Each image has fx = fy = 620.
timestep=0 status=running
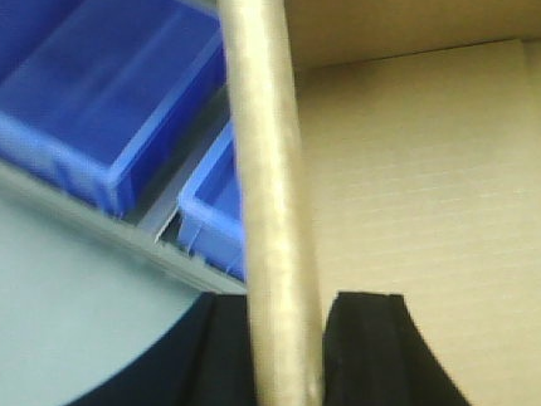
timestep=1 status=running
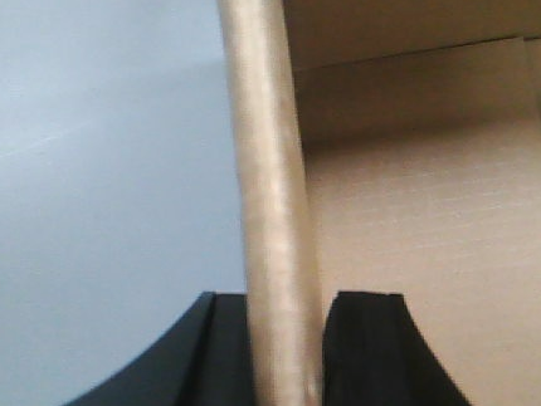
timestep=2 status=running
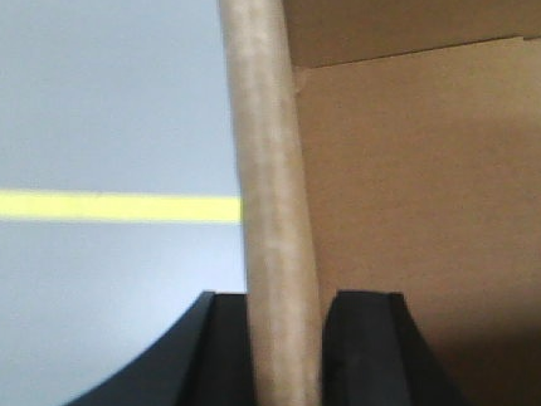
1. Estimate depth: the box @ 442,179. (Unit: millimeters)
307 mm.
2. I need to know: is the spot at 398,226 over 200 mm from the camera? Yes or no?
Yes.
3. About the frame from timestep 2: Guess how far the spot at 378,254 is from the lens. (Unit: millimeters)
Close to 304 mm.
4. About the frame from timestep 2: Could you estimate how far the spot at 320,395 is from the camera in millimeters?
88 mm, roughly.
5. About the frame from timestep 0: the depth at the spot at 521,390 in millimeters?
Approximately 277 mm.
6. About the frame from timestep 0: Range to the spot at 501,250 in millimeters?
The camera is 299 mm from the spot at 501,250.
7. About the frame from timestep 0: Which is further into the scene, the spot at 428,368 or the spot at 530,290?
Probably the spot at 530,290.
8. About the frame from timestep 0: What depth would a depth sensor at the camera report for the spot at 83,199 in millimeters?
967 mm or so.
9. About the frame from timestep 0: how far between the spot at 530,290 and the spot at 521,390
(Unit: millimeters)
My estimate is 48 mm.
